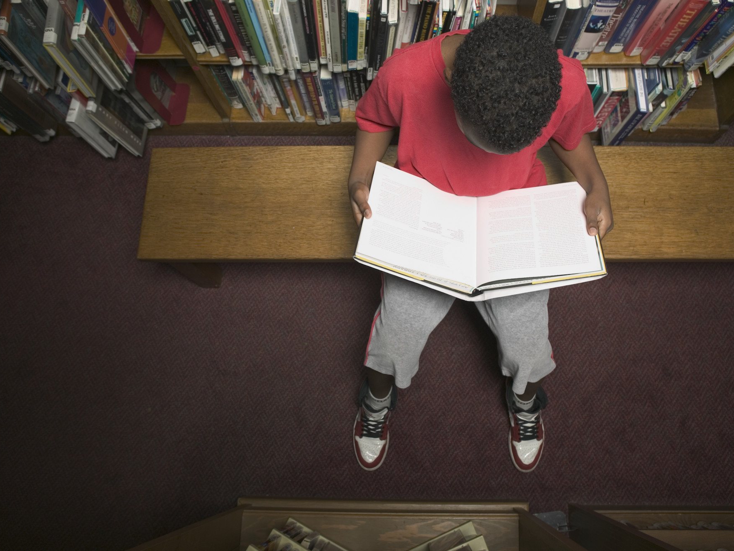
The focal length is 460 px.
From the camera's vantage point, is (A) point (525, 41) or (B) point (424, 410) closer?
(A) point (525, 41)

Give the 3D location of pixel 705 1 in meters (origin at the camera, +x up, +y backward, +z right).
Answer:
(0.74, -1.25, 0.91)

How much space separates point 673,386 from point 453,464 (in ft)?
2.64

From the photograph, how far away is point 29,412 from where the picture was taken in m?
1.64

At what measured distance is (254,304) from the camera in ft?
5.70

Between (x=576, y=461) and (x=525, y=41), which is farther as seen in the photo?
(x=576, y=461)

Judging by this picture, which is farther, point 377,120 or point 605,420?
point 605,420

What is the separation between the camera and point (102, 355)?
5.58 ft

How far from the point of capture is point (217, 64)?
1.53 meters

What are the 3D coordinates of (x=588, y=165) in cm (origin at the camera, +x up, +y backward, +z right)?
(27, -115, 55)

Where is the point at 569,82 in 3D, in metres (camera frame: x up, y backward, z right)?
(0.41, -0.97, 0.43)

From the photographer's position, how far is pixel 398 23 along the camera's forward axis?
1319 mm

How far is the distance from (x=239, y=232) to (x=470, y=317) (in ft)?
2.85

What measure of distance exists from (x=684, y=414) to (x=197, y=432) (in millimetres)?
1673

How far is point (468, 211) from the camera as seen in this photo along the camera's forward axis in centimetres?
110

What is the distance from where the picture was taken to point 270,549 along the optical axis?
44.0 inches

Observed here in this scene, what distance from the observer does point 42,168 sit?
1921mm

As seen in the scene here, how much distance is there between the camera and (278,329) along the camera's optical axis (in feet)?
5.60

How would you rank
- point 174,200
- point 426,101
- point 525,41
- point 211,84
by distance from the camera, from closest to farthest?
point 525,41, point 426,101, point 174,200, point 211,84

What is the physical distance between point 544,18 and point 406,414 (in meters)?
1.29

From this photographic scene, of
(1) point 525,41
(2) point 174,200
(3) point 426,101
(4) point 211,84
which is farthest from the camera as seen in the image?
(4) point 211,84

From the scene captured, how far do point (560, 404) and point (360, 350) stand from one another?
2.34 ft

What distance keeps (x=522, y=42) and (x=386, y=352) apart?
787 millimetres
